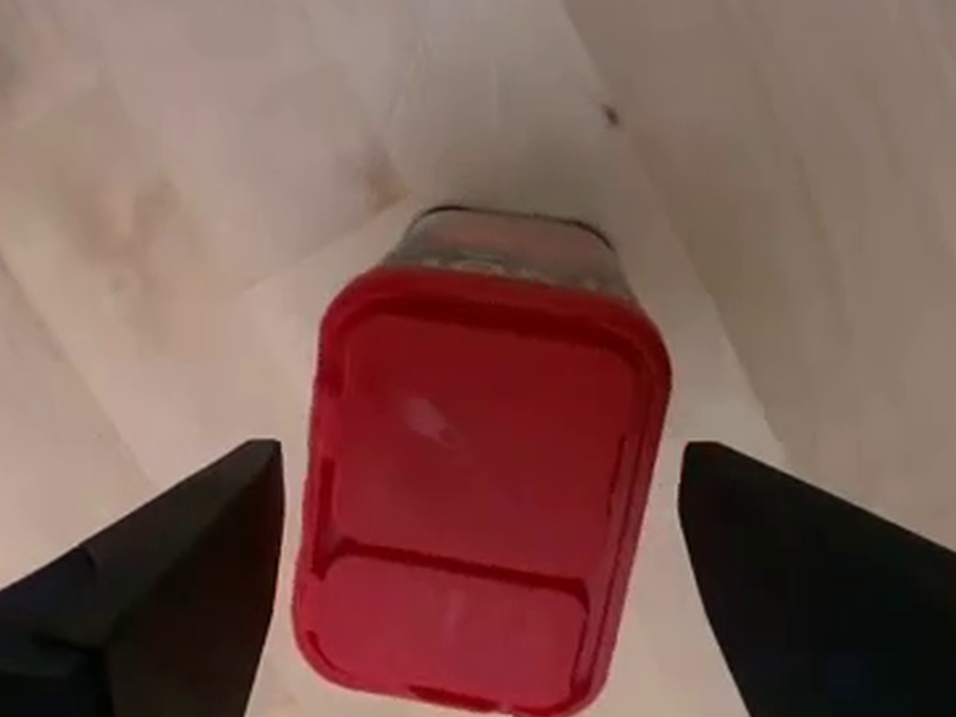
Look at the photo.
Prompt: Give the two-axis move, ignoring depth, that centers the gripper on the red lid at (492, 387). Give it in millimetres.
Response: 0 millimeters right, 11 millimeters up

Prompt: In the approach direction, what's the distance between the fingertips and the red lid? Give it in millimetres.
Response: 6 millimeters

